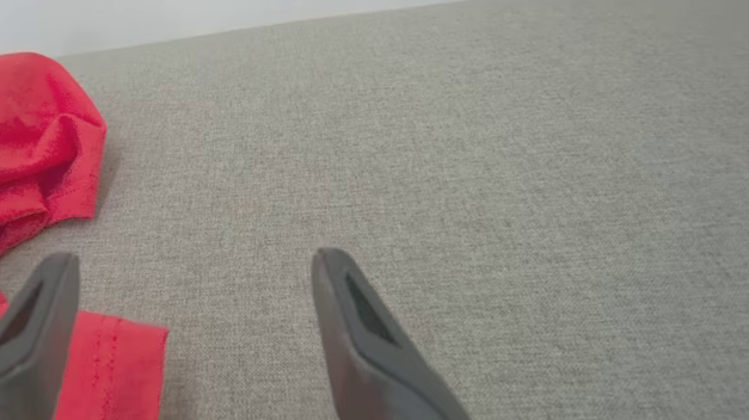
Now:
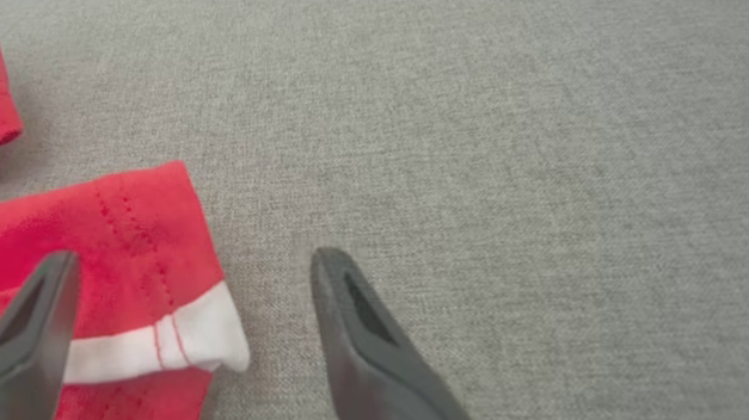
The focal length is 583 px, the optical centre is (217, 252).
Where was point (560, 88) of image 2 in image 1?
[483, 163]
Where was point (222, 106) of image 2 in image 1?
[225, 168]
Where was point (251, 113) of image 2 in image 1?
[248, 174]
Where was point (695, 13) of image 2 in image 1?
[586, 111]
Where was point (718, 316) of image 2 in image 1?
[586, 322]
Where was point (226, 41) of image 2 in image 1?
[226, 117]
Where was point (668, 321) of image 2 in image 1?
[551, 325]
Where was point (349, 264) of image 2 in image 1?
on the gripper
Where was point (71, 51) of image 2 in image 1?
hidden
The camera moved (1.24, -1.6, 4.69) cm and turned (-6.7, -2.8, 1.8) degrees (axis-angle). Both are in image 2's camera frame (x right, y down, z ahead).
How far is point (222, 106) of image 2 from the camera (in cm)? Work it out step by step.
Match in image 1: (225, 168)
Lens distortion: small
Corrected for the turn = (225, 168) rotated by (6.7, 2.8, -1.8) degrees = (250, 96)
Shift in x = 250 − 222 = 28 px
Pixels from centre = 250 − 217 = 33 px
Depth = (focal length × move right − pixels from centre × move ahead) ÷ shift = (583 × 1.24 − 33 × 4.69) ÷ 28 = (722.92 − 154.77) ÷ 28 = 568.15 ÷ 28 = 20.3 cm
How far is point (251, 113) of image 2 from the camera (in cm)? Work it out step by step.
Match in image 1: (248, 174)
Lens distortion: small
Corrected for the turn = (248, 174) rotated by (6.7, 2.8, -1.8) degrees = (274, 101)
Shift in x = 274 − 251 = 23 px
Pixels from centre = 274 − 217 = 57 px
Depth = (focal length × move right − pixels from centre × move ahead) ÷ shift = (583 × 1.24 − 57 × 4.69) ÷ 23 = (722.92 − 267.33) ÷ 23 = 455.59 ÷ 23 = 19.8 cm
